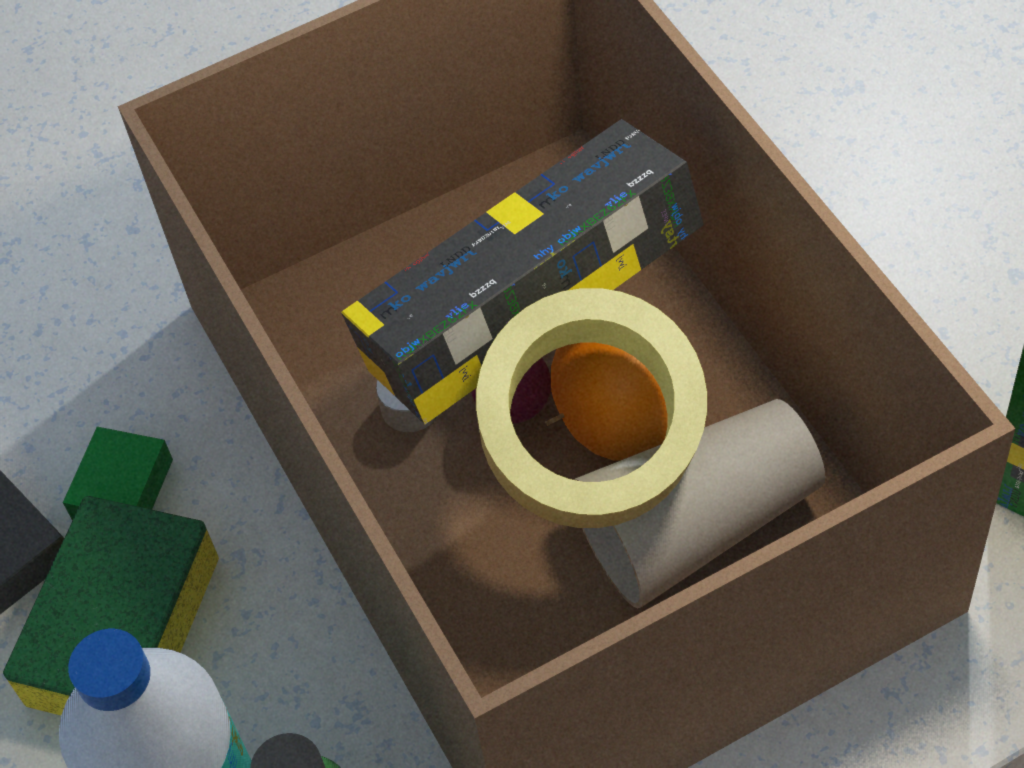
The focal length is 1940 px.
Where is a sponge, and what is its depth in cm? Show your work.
Pixel: (111, 588)
Opposite edges: (44, 581), (182, 645)
Apparent size = sqrt((182 - 44)^2 + (645 - 581)^2) = 152 px
Real size ≈ 7.6 cm
Depth = focal length * real size / apparent size = 1940 * 7.6 / 152 = 97.0 cm
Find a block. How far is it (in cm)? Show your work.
Pixel: (120, 470)
Opposite edges: (80, 463), (157, 496)
Apparent size = sqrt((157 - 80)^2 + (496 - 463)^2) = 84 px
Real size ≈ 4.4 cm
Depth = focal length * real size / apparent size = 1940 * 4.4 / 84 = 101.6 cm
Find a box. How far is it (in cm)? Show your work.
Pixel: (523, 264)
Opposite edges: (373, 375), (678, 157)
Apparent size = sqrt((678 - 373)^2 + (375 - 157)^2) = 375 px
Real size ≈ 18.0 cm
Depth = focal length * real size / apparent size = 1940 * 18.0 / 375 = 93.1 cm
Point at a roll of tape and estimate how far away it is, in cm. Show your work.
Pixel: (623, 333)
Opposite edges: (591, 288), (591, 527)
Apparent size = 527 - 288 = 239 px
Real size ≈ 11.1 cm
Depth = focal length * real size / apparent size = 1940 * 11.1 / 239 = 90.1 cm
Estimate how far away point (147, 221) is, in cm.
114.4
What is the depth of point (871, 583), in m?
0.872
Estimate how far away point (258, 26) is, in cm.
122.5
